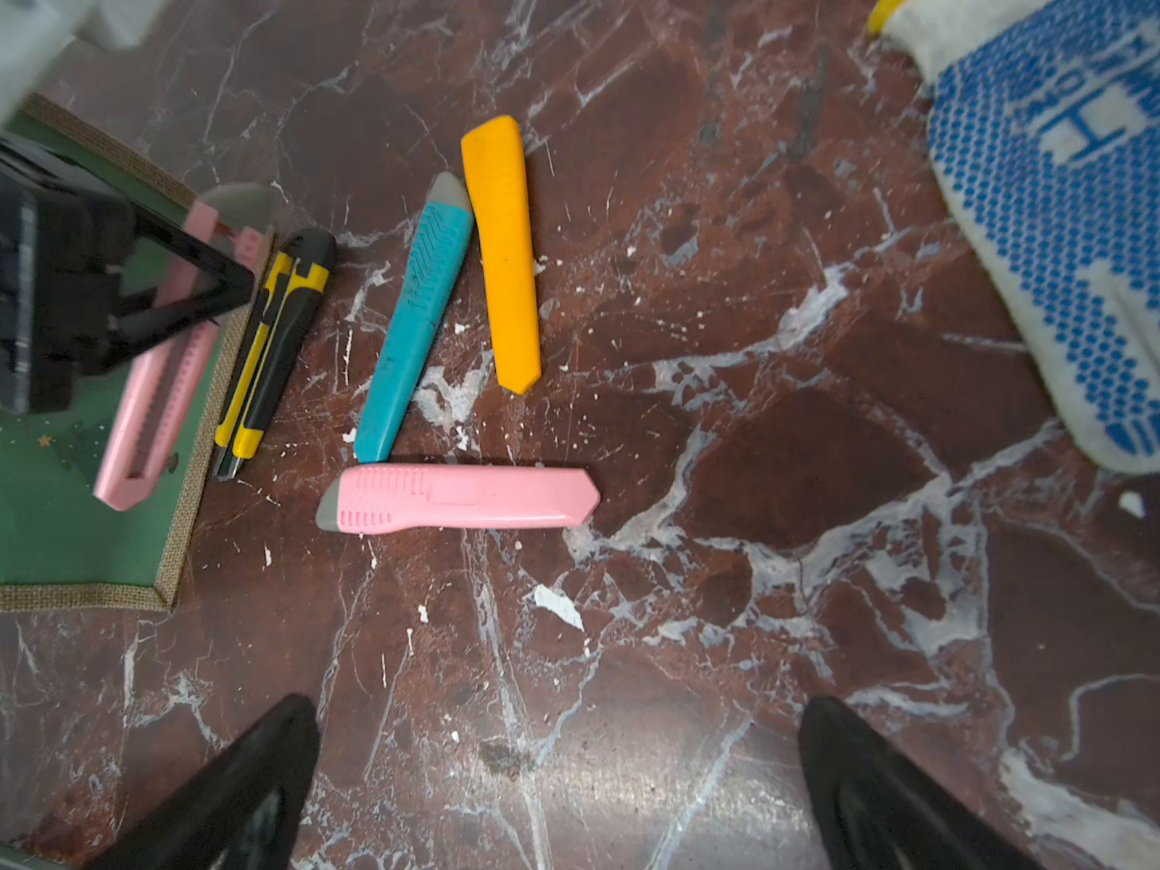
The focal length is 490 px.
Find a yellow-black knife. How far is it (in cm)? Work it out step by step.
Position in the image: (274, 339)
Endpoints: (227, 480), (313, 228)
Size in pixels = √((313 − 227)² + (480 − 228)²) = 266 px
Real size ≈ 15.7 cm
Depth = focal length × real size ÷ size in pixels = 490 × 15.7 ÷ 266 = 28.9 cm
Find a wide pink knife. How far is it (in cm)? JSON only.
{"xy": [461, 496], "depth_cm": 23.9}
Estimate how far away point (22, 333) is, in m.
0.14
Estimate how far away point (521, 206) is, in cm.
25.5
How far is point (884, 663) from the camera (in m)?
0.18
